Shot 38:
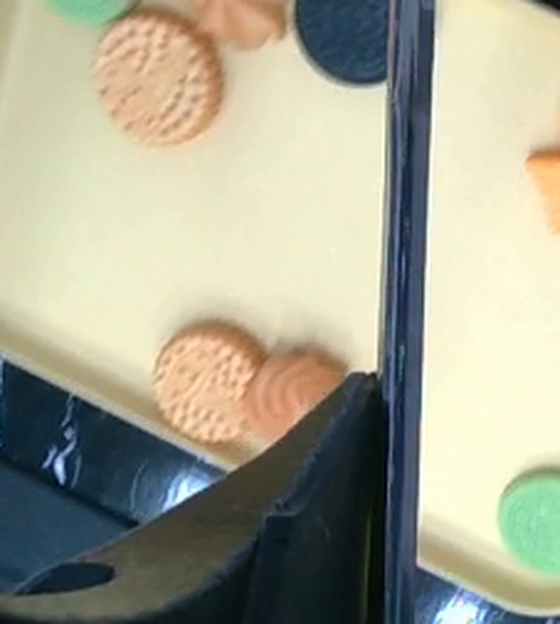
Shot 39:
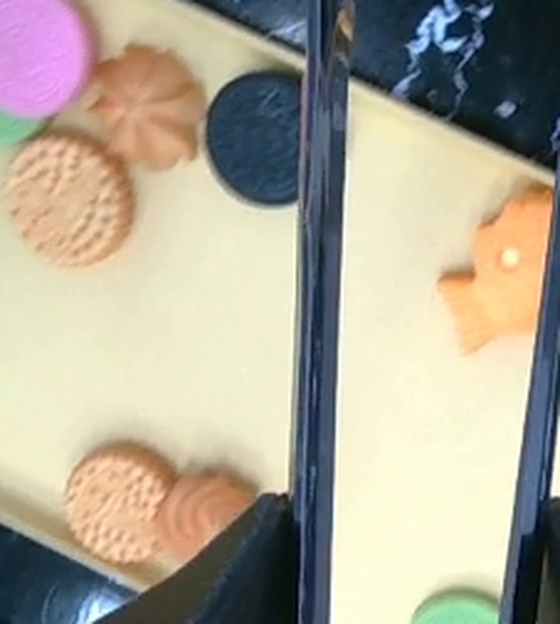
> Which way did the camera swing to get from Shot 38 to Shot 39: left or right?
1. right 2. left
1. right
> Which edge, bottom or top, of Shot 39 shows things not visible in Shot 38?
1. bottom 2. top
2. top
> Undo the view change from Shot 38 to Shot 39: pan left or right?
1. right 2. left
2. left
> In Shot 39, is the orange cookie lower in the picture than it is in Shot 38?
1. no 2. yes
2. yes
